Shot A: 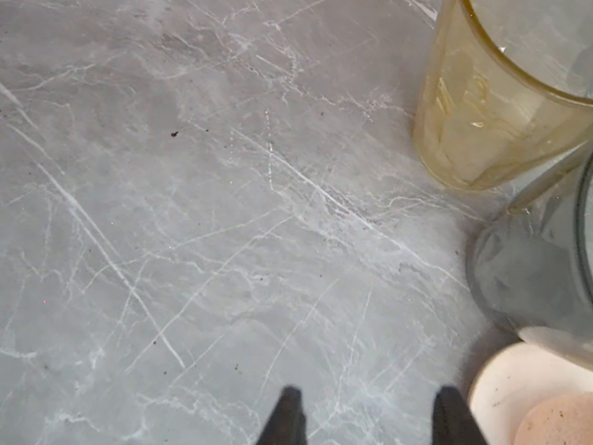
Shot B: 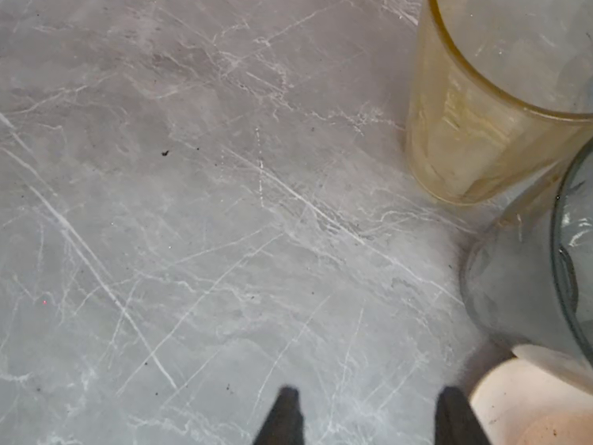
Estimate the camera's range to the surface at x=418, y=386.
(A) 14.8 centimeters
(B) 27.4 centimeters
(B)
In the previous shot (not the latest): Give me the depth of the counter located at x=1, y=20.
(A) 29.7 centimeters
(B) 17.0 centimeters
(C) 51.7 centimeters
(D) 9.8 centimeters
(A)
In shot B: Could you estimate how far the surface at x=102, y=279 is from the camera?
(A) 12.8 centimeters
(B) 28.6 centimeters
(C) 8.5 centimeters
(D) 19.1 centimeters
(B)
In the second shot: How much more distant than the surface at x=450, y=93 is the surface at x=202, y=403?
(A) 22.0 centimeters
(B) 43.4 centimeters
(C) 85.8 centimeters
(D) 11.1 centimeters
(D)
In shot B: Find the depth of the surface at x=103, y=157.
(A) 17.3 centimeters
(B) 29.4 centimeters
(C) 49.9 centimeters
(B)
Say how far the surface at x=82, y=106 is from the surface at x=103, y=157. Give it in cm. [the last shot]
3.0 centimeters
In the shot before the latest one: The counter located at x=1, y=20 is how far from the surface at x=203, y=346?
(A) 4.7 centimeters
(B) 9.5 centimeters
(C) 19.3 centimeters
(C)
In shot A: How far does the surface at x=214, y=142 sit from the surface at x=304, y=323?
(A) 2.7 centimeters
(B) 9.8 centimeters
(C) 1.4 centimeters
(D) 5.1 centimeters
(B)
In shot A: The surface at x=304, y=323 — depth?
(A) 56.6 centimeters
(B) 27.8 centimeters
(B)
